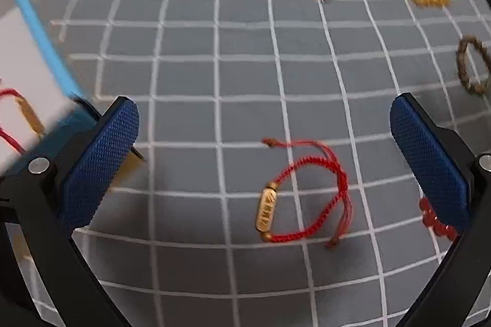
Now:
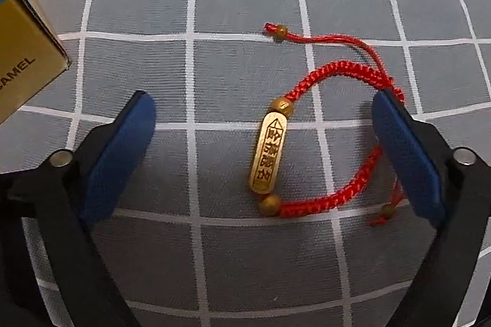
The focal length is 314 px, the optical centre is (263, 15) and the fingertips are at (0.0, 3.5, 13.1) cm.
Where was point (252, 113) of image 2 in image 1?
[256, 188]
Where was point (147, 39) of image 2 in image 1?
[193, 146]
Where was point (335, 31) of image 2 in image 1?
[306, 137]
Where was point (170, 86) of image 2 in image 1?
[208, 174]
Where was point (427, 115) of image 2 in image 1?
[364, 184]
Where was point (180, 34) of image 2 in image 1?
[212, 143]
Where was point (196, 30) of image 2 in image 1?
[222, 141]
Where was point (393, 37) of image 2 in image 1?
[345, 137]
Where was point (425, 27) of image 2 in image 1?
[369, 126]
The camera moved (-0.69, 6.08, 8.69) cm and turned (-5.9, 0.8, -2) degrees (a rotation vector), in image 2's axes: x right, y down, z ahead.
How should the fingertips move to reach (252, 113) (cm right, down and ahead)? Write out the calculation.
In image 1: (256, 188)
Lens distortion: too large to triangulate
Estimated depth ≈ 11.4 cm
Right of the camera = (x - centre x) · depth / focal length = (252 - 263) · 11.4 / 314 = -0.4 cm
Down from the camera = (y - centre y) · depth / focal length = (113 - 15) · 11.4 / 314 = 3.6 cm
From the fingertips = (right, down, depth) - fingertips = (-0.4, 3.6, 11.4) - (0.0, 3.5, 13.1) = (-0.4, 0.1, -1.7) cm
Would closing now pinch that exact spot? yes
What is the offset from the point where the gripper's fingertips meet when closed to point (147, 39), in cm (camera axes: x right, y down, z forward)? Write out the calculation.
In image 1: (193, 146)
Lens distortion: too large to triangulate
Estimated depth ≈ 12.4 cm
Right of the camera ≈ -4.9 cm
Down from the camera ≈ 1.0 cm
From the fingertips = (right, down, depth) - fingertips = (-4.9, 1.0, 12.4) - (0.0, 3.5, 13.1) = (-4.9, -2.5, -0.7) cm
Would closing now pinch that exact spot? no
